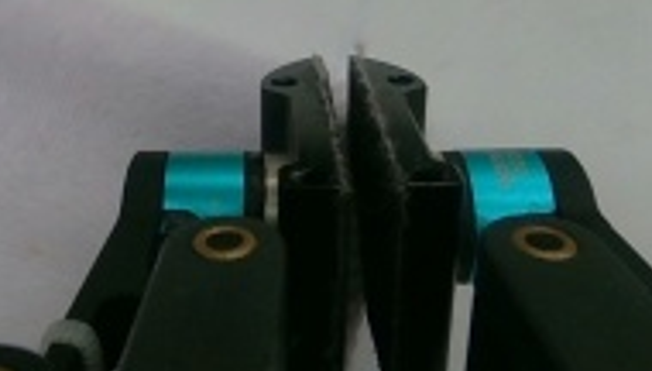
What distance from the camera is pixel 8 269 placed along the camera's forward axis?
0.12 metres

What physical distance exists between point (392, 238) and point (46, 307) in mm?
60

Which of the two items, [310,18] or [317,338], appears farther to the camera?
[310,18]

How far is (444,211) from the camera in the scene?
0.08 m

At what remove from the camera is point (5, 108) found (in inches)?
5.04

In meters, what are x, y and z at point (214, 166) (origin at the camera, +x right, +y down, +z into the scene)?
(-0.013, -0.002, 0.085)

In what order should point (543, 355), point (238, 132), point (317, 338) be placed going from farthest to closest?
1. point (238, 132)
2. point (317, 338)
3. point (543, 355)

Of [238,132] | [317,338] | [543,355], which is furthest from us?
[238,132]

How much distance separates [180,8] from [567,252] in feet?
0.31

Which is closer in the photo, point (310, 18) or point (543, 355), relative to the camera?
point (543, 355)

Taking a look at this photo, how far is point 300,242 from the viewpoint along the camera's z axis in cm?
8.1

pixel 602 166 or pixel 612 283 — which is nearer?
pixel 612 283

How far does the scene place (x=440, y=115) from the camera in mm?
134

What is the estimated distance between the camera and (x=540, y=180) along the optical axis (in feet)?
0.27

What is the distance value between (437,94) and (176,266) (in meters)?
0.08

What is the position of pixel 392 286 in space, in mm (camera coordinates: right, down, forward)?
(7, 11, 83)

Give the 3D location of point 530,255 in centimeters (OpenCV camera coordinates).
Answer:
(1.8, 0.6, 7.1)

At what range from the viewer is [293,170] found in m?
0.08

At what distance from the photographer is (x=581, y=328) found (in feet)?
0.21

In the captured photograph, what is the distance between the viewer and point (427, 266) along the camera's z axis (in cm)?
8.1

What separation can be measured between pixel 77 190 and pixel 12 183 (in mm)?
11

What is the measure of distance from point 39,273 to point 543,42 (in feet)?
0.33

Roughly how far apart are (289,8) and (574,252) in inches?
3.39
